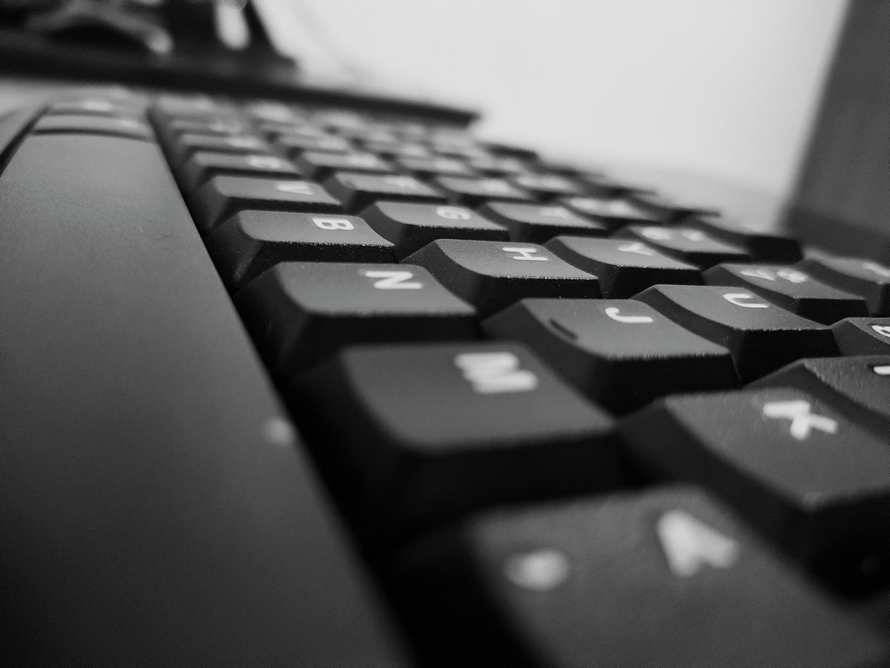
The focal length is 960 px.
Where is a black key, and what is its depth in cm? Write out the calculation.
Position in the image: (452, 431)
Edges: (311, 428), (615, 441)
Size in pixels = sqrt((615 - 311)**2 + (441 - 428)**2) = 304 px
Physical size ~ 1.7 cm
Distance from the camera = focal length * physical size / size in pixels = 960 * 1.7 / 304 = 5.4 cm
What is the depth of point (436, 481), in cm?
4.9
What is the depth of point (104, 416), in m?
0.054
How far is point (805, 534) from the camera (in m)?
0.053
